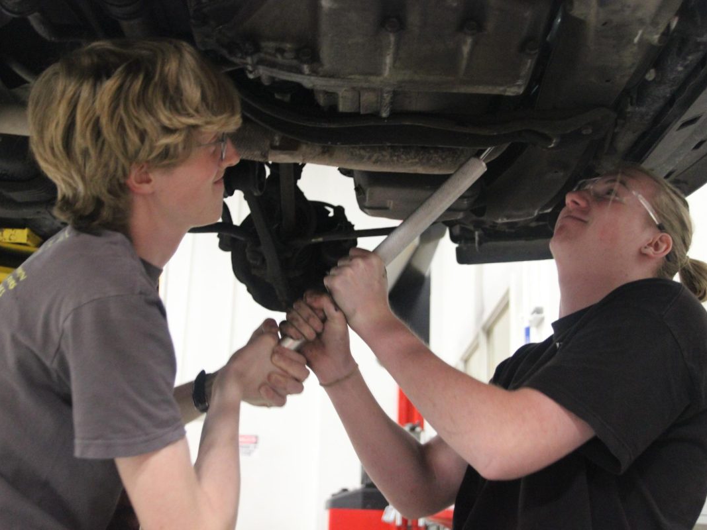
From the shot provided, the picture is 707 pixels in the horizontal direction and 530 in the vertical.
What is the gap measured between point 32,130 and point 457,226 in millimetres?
948

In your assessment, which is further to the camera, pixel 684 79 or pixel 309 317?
pixel 309 317

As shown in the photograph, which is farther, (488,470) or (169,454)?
(488,470)

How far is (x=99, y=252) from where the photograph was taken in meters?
0.79

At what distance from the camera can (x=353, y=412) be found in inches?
53.9

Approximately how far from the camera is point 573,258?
124 centimetres

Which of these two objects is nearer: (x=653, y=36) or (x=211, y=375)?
(x=653, y=36)

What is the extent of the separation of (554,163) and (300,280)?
601 mm

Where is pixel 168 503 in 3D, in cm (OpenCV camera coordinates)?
(-19, 24, 73)

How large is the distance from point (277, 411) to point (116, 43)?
3.92 m

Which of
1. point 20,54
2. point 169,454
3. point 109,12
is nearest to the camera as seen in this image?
point 169,454

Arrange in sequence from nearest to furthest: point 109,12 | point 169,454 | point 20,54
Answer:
point 169,454, point 109,12, point 20,54

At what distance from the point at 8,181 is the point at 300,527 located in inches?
138

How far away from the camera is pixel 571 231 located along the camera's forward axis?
127 centimetres

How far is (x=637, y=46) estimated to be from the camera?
0.91 metres

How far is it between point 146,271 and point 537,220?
36.6 inches

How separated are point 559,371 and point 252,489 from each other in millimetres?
3740

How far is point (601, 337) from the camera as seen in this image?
98 cm

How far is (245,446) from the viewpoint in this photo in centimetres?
443

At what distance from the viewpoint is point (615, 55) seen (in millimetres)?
936

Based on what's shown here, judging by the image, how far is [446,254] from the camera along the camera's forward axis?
570 centimetres

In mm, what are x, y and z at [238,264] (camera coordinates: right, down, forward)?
(-251, -2, 1560)

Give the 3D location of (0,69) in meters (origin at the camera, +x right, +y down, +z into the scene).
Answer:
(-0.53, -0.29, 1.06)
